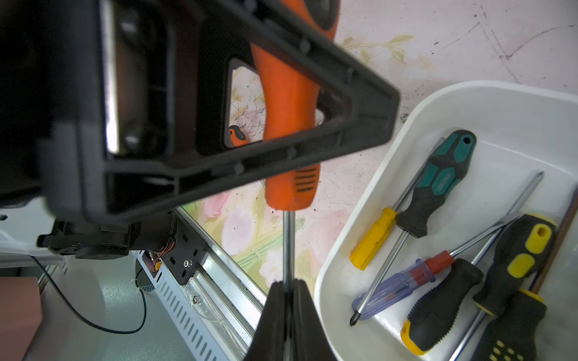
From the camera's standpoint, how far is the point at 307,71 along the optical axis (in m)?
0.056

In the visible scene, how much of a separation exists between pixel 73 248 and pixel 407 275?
374mm

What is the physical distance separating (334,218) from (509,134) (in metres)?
0.185

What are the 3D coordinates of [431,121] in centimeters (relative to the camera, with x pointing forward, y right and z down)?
(20.3, 14.6, -5.1)

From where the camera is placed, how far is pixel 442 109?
0.629 feet

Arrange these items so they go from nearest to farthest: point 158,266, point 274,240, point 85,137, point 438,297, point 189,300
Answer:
1. point 85,137
2. point 438,297
3. point 274,240
4. point 189,300
5. point 158,266

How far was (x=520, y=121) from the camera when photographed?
17.5cm

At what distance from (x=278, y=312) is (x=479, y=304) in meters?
0.198

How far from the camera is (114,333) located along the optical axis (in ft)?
1.196

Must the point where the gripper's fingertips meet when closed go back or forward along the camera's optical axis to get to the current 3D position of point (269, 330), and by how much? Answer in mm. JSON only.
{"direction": "back", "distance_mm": 30}

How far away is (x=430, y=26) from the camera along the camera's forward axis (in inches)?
10.47

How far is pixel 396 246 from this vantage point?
0.200 metres

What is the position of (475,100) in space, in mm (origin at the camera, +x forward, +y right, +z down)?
(178, 168, -63)

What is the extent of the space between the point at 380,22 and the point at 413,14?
1.65 inches

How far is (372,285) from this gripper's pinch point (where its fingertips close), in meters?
0.143

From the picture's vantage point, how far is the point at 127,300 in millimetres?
373

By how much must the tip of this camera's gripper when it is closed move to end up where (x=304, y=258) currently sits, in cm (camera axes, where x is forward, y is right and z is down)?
(16.3, 2.3, 4.7)

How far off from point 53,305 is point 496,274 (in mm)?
805

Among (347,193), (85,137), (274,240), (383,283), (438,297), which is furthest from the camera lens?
(274,240)

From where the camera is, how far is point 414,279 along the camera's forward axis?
0.190 m

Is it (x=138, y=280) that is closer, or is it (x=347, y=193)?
(x=347, y=193)

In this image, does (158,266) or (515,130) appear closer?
(515,130)

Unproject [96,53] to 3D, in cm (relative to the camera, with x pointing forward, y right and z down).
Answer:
(3.8, -3.5, -2.1)

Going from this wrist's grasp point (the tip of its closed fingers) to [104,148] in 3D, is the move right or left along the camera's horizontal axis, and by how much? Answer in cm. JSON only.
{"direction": "left", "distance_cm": 3.8}

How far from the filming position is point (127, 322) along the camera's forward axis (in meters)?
0.357

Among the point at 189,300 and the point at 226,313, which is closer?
the point at 226,313

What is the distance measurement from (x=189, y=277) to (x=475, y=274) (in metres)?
0.358
